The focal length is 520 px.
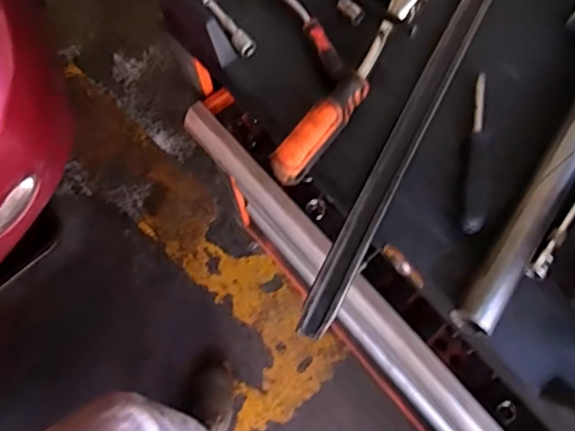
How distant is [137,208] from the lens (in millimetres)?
1340

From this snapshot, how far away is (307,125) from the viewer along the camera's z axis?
1.404ft

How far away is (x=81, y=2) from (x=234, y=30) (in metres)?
1.291

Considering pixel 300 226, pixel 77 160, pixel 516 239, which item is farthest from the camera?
pixel 77 160

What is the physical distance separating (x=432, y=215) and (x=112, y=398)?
0.577 metres

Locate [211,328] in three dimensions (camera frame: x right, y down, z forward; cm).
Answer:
(-18.0, 26.5, 124.5)

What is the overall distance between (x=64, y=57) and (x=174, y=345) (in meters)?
0.863

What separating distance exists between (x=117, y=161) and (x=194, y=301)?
16.95 inches

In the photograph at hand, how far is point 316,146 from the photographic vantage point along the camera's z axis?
425 millimetres

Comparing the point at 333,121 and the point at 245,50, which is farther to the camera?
the point at 245,50

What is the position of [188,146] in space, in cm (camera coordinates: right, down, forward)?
(-26.2, -18.5, 137.7)

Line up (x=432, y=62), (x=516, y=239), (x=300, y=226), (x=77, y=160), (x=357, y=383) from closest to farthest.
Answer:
(x=516, y=239), (x=432, y=62), (x=300, y=226), (x=357, y=383), (x=77, y=160)

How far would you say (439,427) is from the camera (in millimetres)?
851

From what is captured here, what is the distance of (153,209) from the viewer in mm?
1338

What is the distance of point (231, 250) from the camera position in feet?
4.235

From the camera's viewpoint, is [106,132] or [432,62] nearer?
[432,62]

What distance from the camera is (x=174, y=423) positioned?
89.7 cm

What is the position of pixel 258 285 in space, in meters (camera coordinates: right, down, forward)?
(-0.069, 0.166, 1.263)

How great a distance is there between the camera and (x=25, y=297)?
49.38 inches

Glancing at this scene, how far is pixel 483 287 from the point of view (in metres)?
0.385

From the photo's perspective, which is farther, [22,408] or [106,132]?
[106,132]

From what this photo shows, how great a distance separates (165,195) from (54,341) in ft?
1.414

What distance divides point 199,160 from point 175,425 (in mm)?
681
